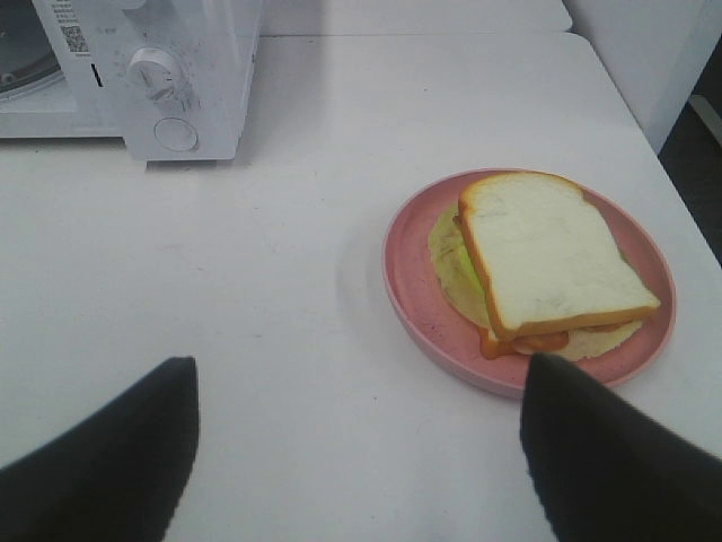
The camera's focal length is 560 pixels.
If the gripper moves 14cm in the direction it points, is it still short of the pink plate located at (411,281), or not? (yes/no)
yes
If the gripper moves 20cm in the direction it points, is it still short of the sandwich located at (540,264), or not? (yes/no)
yes
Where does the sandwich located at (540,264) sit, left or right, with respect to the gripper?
right
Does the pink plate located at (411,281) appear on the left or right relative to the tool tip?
right
